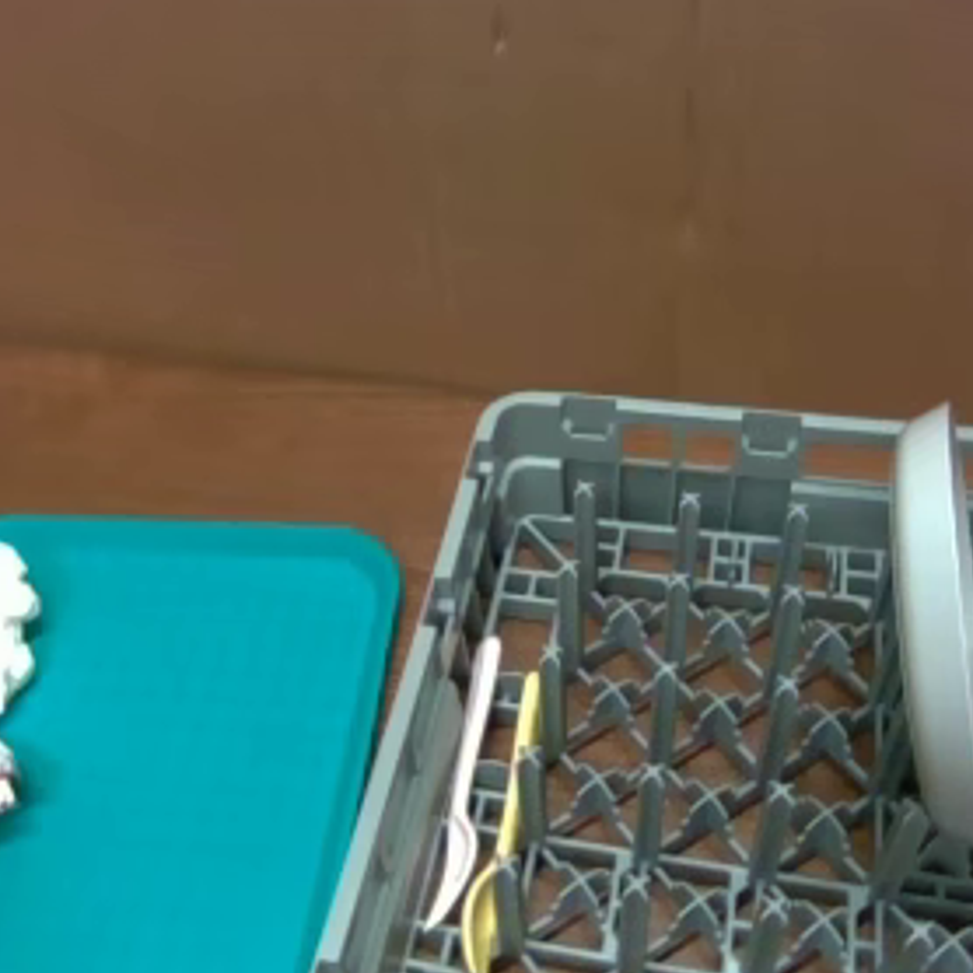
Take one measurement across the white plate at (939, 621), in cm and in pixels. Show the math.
True size ≈ 15.9 cm
Opposite edges: (917, 417), (963, 841)
Apparent size = √((963 - 917)² + (841 - 417)²) = 426 px
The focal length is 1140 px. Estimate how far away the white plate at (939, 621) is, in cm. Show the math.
Distance from the camera = focal length · true size / apparent size = 1140 · 15.9 / 426 = 42.5 cm
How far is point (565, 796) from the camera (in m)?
0.565
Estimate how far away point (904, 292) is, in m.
0.627
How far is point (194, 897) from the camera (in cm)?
55.2
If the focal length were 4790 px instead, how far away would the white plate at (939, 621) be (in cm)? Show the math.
Distance from the camera = focal length · true size / apparent size = 4790 · 15.9 / 426 = 178.8 cm
